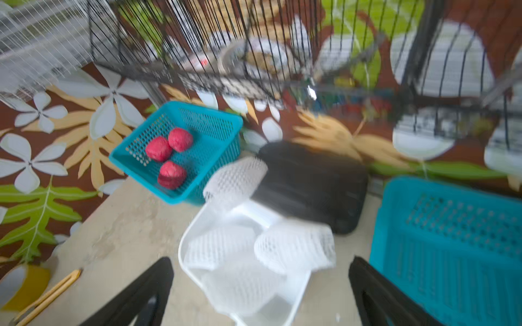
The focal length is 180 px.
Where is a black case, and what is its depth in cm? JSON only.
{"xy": [312, 186], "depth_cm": 36.3}
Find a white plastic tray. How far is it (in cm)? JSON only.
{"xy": [251, 214], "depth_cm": 41.7}
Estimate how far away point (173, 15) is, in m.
0.372
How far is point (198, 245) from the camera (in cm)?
34.4
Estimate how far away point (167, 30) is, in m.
0.416
